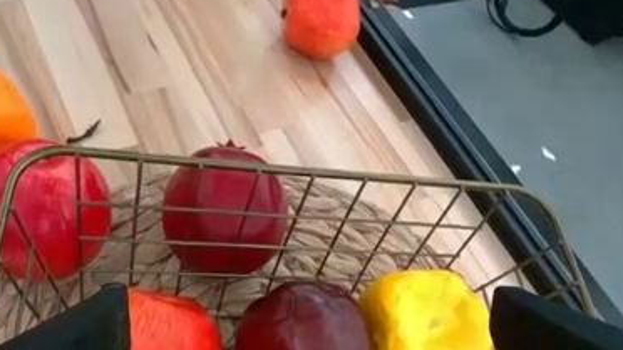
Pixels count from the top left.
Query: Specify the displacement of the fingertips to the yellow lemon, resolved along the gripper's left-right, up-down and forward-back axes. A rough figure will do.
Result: 3in to the right, then 4in down, then 7in forward.
